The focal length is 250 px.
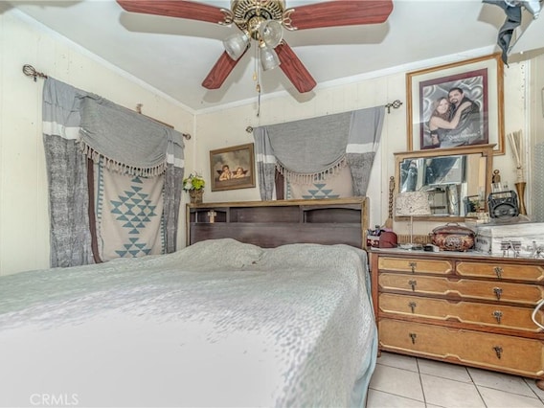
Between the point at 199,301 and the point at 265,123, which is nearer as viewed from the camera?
the point at 199,301

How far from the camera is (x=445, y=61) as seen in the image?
2.30 metres

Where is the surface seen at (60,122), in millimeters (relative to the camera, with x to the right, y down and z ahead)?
(-1644, -637, 1963)

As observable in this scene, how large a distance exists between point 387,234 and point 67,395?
2179mm

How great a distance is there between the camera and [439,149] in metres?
2.24

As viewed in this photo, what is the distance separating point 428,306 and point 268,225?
1.58m

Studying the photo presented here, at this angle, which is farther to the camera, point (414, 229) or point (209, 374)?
point (414, 229)

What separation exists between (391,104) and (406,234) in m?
1.26

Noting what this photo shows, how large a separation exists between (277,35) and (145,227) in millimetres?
2168

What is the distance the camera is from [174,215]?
9.56 ft

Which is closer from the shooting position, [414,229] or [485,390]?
[485,390]

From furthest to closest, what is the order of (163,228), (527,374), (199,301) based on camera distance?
(163,228), (527,374), (199,301)

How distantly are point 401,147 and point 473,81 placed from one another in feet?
2.54

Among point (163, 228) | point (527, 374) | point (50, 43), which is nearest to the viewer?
point (527, 374)

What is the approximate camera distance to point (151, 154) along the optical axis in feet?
8.59

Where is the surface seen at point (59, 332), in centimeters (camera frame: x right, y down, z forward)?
(-70, 43, 83)

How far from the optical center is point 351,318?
1.30m

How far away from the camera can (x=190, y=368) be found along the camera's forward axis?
0.65 meters

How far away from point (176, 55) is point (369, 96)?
1.90 m

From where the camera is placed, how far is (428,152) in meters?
2.27

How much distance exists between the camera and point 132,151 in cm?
242

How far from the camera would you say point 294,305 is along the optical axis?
3.48 ft

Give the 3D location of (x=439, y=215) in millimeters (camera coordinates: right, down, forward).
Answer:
(1486, 99, 2211)
